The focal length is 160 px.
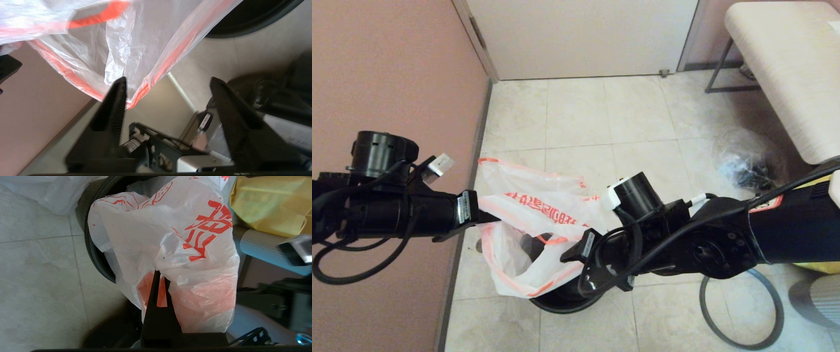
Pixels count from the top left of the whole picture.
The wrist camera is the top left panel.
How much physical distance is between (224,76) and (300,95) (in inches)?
12.43

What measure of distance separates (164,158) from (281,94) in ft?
1.075

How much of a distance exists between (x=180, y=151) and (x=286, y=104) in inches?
10.26

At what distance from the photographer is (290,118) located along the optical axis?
1.048 ft

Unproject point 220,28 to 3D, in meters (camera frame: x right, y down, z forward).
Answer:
(0.098, -0.093, 0.241)

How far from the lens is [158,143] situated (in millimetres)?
450

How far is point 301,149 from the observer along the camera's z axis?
34.0 cm

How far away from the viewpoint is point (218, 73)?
680 mm

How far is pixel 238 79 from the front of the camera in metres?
0.622

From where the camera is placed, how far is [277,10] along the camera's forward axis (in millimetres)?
175

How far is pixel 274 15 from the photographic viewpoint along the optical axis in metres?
0.179

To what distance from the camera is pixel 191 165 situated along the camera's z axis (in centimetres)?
35.9

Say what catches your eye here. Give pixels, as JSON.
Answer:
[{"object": "new bag", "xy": [126, 49]}]

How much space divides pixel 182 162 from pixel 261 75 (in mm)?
405

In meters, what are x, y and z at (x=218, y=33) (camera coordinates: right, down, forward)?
(0.096, -0.086, 0.242)
